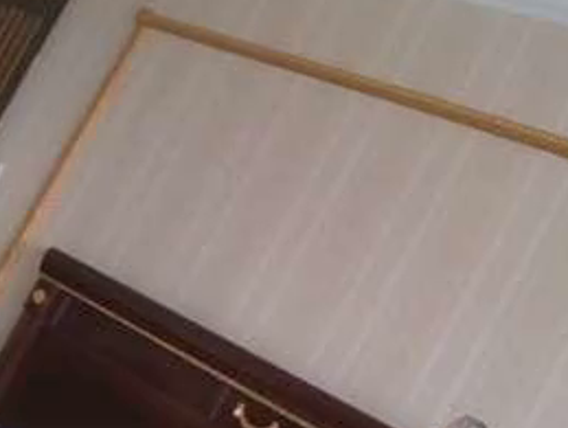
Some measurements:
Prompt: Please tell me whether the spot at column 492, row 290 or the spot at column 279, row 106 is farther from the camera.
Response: the spot at column 279, row 106

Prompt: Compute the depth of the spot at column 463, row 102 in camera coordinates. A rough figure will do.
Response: 2.3 m

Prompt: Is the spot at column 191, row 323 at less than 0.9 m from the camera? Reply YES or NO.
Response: NO

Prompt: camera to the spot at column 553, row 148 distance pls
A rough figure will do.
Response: 2.1 m

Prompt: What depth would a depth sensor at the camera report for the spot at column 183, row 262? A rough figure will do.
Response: 2.4 m

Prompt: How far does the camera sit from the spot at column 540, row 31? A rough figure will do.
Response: 2.3 m

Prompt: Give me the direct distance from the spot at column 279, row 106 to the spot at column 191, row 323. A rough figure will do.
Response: 0.7 m

